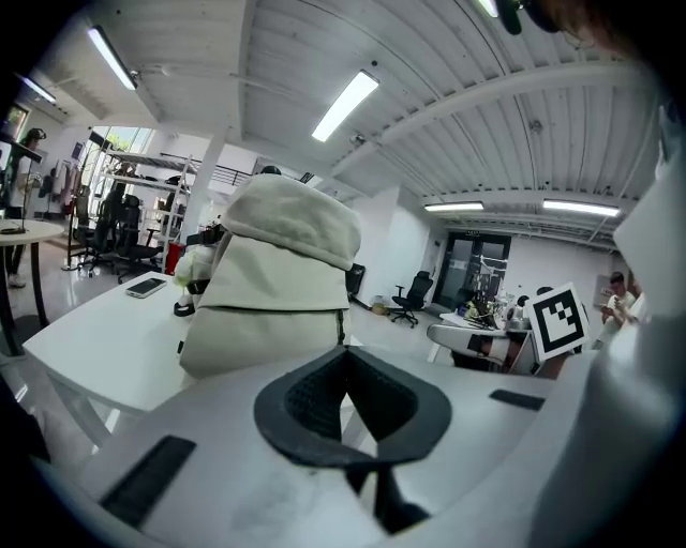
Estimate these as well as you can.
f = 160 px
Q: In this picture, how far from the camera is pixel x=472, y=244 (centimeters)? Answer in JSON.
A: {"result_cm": 412.0}
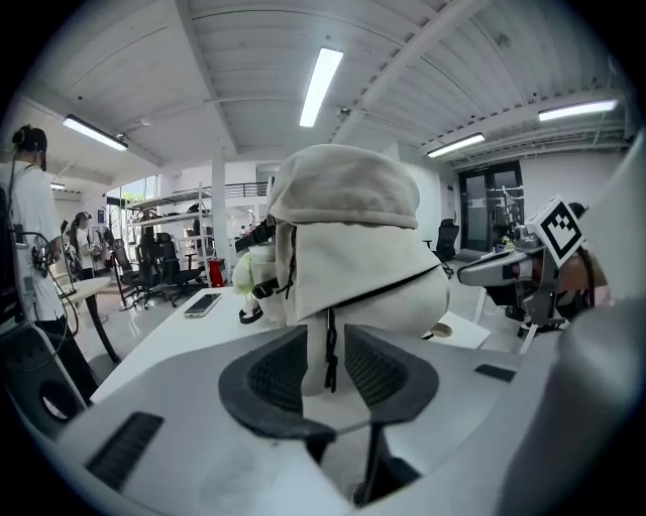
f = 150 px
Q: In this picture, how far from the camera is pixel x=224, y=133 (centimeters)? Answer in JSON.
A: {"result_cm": 182.1}
